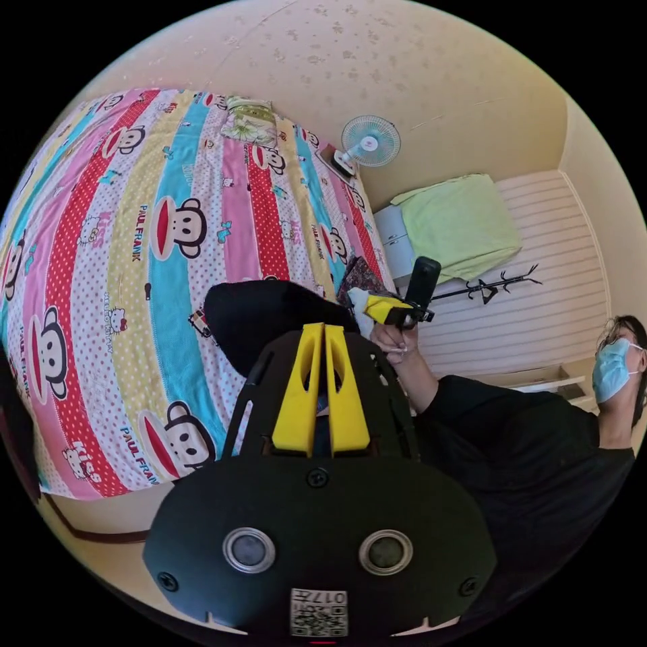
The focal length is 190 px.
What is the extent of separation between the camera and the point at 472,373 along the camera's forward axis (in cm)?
176.7

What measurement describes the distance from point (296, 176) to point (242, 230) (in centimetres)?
46.4

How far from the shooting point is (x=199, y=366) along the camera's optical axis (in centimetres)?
38.1

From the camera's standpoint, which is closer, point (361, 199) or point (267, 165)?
point (267, 165)

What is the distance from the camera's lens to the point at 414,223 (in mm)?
1554

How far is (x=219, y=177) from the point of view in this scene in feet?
1.502

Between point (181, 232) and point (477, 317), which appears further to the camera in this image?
point (477, 317)

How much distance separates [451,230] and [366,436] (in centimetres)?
193.5

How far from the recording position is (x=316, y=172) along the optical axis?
0.806 meters

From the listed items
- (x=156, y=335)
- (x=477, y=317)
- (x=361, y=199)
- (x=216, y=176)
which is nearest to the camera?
(x=156, y=335)

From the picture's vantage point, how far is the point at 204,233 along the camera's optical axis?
42.8 centimetres

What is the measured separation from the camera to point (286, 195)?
646 millimetres

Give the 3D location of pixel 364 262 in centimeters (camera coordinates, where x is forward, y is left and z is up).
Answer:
(87.2, -17.7, 33.0)

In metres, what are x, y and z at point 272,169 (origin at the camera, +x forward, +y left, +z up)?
(0.616, 0.233, 0.685)

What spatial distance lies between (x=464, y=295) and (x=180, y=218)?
2207 millimetres

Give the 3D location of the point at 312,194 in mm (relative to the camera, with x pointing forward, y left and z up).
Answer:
(755, 70, 636)

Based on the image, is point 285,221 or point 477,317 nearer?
point 285,221

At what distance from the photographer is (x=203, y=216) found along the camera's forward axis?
0.424m

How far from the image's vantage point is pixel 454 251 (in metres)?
1.390

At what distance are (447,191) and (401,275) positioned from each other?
0.975 m

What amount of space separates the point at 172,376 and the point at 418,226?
2.022 meters

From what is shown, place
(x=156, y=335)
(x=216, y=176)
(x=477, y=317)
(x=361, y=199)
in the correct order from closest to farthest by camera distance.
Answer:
(x=156, y=335) → (x=216, y=176) → (x=361, y=199) → (x=477, y=317)

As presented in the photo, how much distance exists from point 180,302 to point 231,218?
1.017 ft
